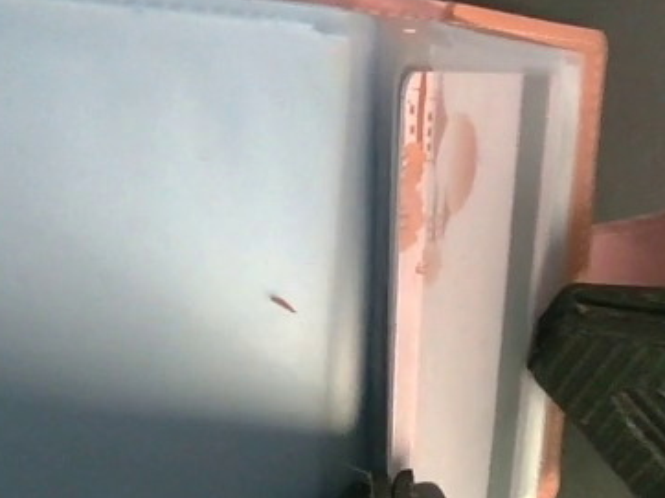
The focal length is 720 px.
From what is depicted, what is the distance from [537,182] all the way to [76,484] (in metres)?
0.090

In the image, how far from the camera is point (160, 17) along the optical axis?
0.232 ft

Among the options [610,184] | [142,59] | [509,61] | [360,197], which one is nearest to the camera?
[142,59]

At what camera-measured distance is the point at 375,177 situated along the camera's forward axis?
97 millimetres

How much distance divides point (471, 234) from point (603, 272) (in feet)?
0.172

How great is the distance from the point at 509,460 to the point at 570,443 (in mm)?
45

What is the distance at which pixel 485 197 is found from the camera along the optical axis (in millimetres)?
116

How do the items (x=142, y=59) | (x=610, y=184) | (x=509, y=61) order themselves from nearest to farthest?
1. (x=142, y=59)
2. (x=509, y=61)
3. (x=610, y=184)

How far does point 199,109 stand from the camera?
0.246 ft

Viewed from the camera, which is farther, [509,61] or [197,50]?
[509,61]

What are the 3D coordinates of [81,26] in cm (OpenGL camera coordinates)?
(-2.2, 1.9, -6.5)

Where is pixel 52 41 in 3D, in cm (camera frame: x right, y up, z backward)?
(-2.4, 1.8, -6.3)

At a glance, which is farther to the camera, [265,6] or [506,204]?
[506,204]

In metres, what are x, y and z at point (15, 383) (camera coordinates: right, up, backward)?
(-0.028, -0.012, -0.066)

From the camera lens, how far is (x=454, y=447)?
0.123 metres

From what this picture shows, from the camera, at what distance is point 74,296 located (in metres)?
0.068

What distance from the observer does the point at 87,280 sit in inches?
2.72

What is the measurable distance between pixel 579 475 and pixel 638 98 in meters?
0.099

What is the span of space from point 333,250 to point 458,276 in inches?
1.15

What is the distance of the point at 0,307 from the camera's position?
0.064 m

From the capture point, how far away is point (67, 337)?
0.224 feet
